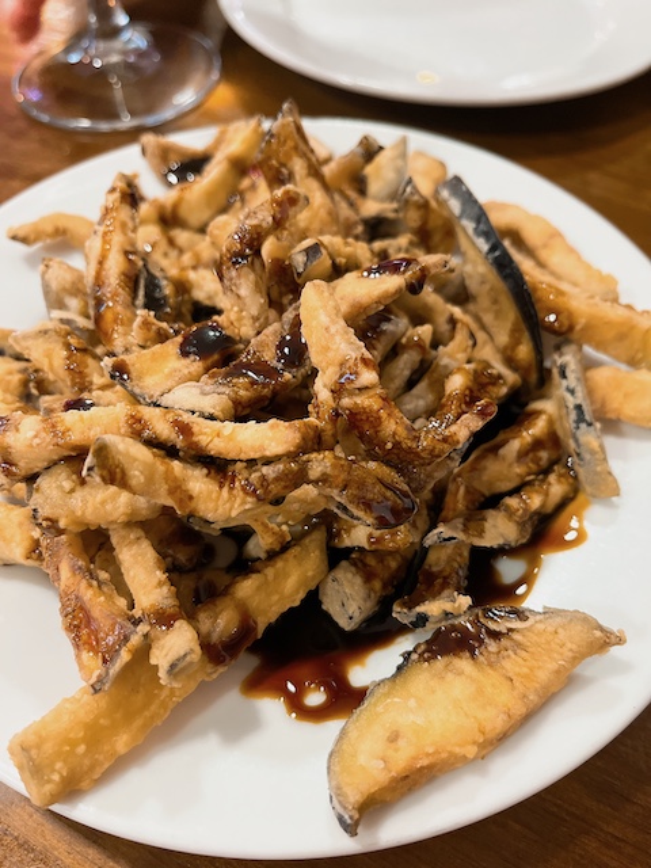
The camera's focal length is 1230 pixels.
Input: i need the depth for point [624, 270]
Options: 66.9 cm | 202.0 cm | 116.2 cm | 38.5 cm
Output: 38.5 cm
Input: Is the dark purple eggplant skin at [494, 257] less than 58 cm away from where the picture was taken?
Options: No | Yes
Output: Yes
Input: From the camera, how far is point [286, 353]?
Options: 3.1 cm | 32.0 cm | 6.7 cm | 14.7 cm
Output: 32.0 cm
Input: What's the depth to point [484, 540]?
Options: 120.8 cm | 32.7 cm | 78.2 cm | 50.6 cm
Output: 32.7 cm
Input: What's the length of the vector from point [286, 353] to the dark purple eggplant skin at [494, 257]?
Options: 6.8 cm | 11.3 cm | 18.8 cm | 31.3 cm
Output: 6.8 cm
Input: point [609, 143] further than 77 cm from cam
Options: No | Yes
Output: No
